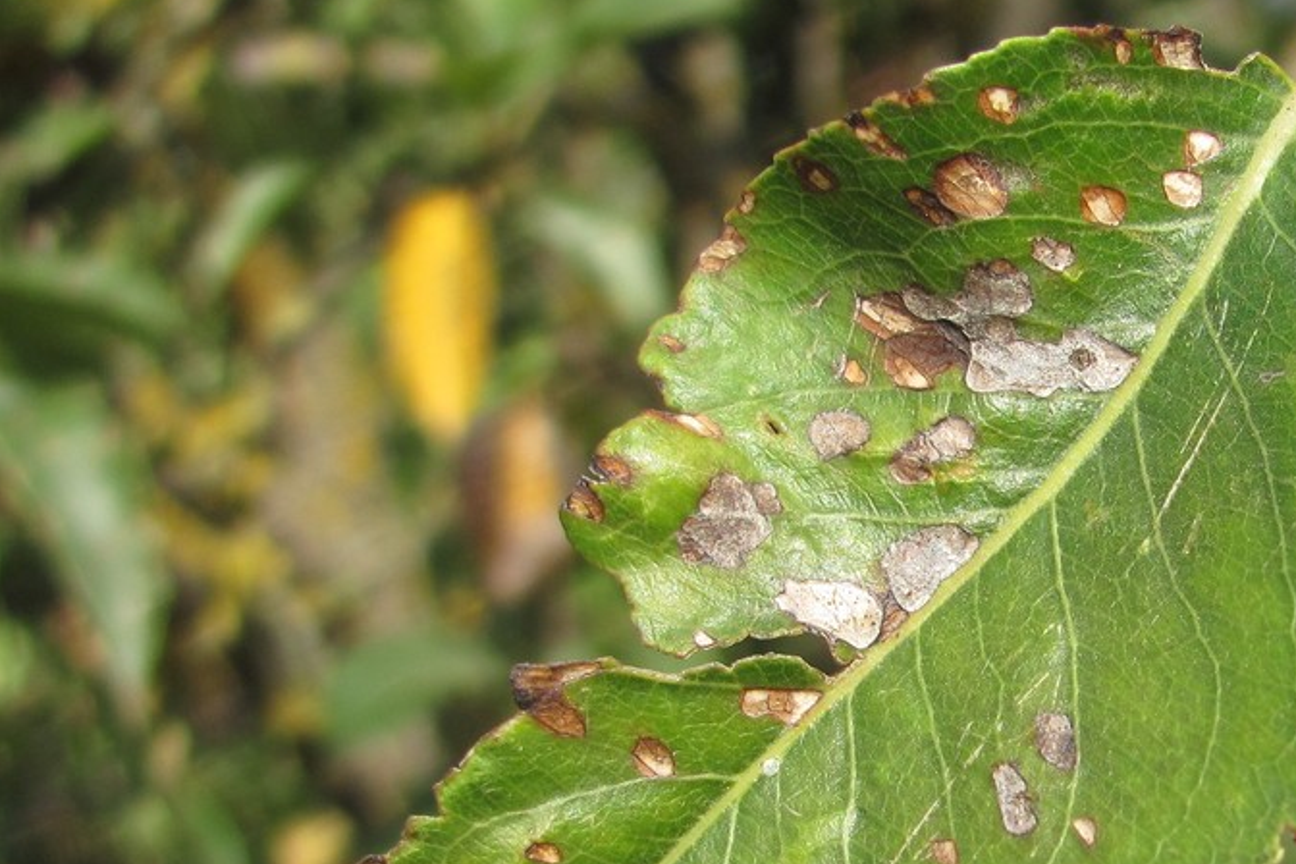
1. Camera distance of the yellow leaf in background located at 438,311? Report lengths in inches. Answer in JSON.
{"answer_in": 22.1}
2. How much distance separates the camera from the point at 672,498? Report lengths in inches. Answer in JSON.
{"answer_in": 8.4}
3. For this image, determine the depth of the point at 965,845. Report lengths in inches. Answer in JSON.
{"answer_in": 7.9}
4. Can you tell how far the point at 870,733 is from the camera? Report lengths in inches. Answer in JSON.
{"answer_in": 8.1}
